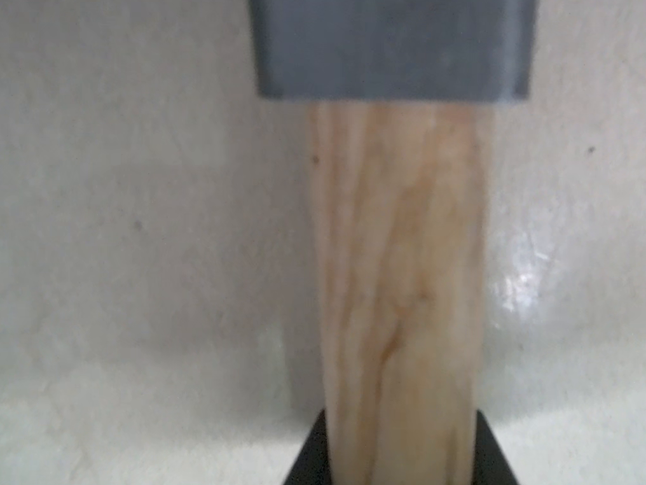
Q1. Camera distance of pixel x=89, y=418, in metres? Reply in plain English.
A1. Pixel x=89, y=418 is at a depth of 0.114 m.

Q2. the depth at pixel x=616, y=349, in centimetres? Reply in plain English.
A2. Pixel x=616, y=349 sits 8.7 cm from the camera.

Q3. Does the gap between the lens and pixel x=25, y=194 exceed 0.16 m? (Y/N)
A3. N.

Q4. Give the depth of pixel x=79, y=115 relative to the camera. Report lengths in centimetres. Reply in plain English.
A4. In camera coordinates, pixel x=79, y=115 has a depth of 8.5 cm.

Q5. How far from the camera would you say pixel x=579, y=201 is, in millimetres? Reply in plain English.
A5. The distance from the camera to pixel x=579, y=201 is 75 mm.

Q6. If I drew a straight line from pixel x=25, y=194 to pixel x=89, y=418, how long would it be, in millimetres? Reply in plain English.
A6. A string stretched from pixel x=25, y=194 to pixel x=89, y=418 would measure 50 mm.

